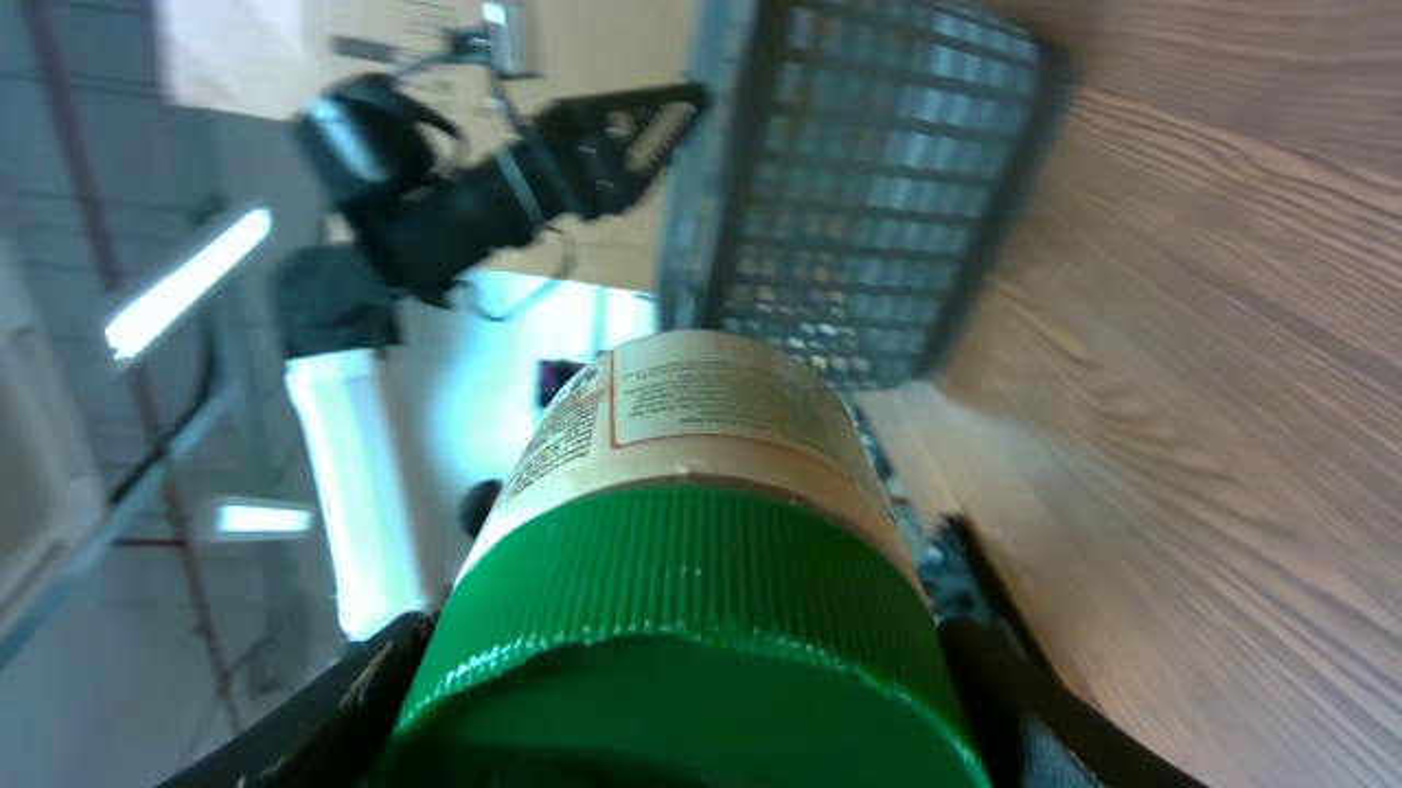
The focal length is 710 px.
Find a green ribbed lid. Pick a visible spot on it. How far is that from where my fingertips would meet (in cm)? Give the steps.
Where the fingertips would meet: at (693, 652), depth ≈ 9.5 cm
Green ribbed lid: at (688, 642), depth ≈ 6.6 cm
Forward = object depth - fingertip depth = 6.6 - 9.5 = -2.9 cm
Right of the fingertips ≈ 0.0 cm
Down from the fingertips ≈ -1.2 cm
Distance = √(forward² + right² + down²) = √((-2.9)² + 0.0² + (-1.2)²) = 3.1 cm
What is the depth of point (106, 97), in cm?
378.5
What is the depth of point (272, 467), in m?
4.286
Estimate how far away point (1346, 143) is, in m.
0.353
